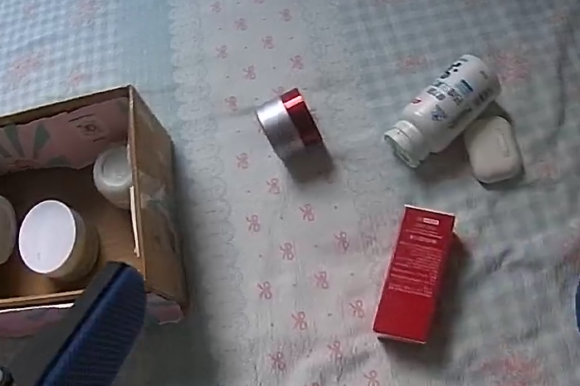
[request] In top-left-origin pixel coordinates, would checking whether the y of the white bottle at (445, 109) exceeds the y of the white-lidded jar at (53, 239) return true?
[reply] no
[request] Should a gripper that must stay clear of the white bottle at (445, 109) avoid moving left from the small white jar at (114, 176), as seen by the camera?
[reply] no
[request] Would the small white jar at (114, 176) be right of centre in a horizontally flipped copy of this image?
[reply] yes
